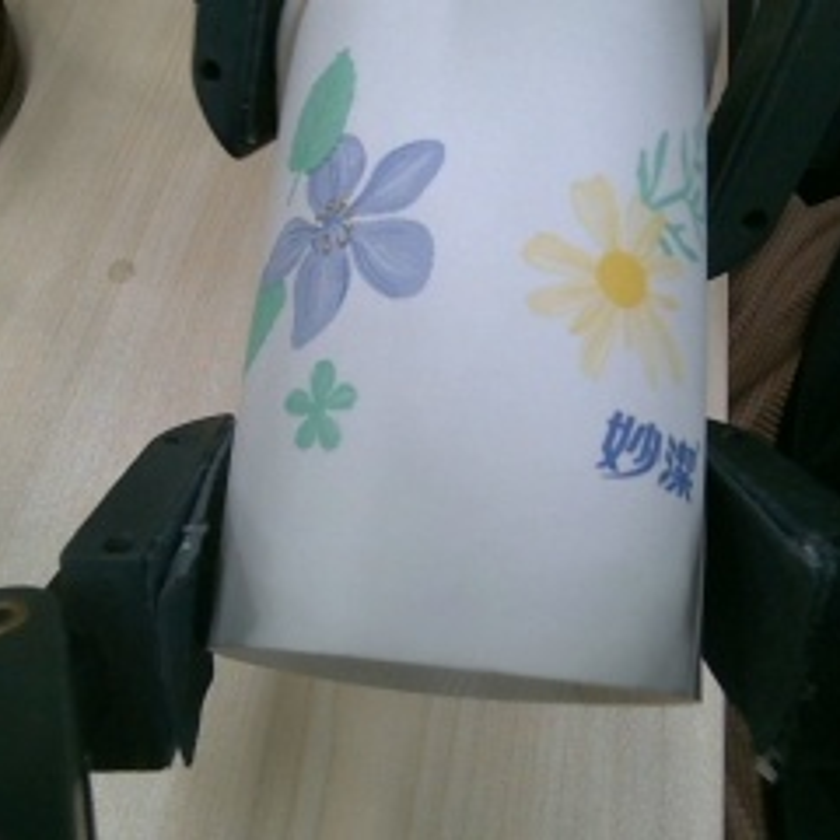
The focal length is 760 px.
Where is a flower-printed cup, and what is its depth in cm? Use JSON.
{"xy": [463, 512], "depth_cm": 5.8}
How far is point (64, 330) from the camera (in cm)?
16.9
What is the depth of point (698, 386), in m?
0.071
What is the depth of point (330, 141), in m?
0.071
